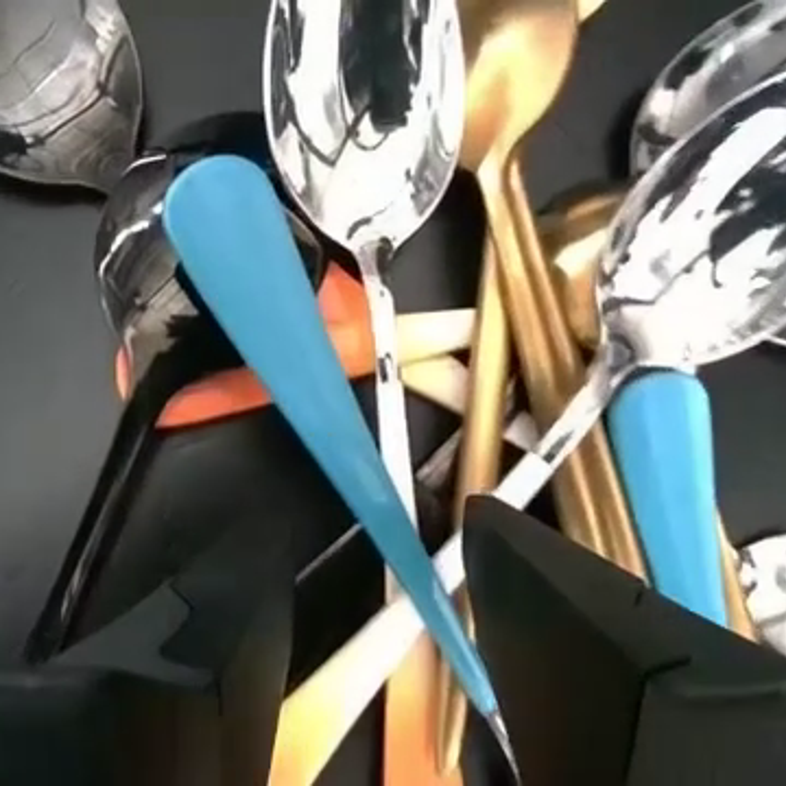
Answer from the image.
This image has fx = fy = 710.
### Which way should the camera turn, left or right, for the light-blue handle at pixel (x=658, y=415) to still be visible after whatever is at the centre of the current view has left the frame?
right

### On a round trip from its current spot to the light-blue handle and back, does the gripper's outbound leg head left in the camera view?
no

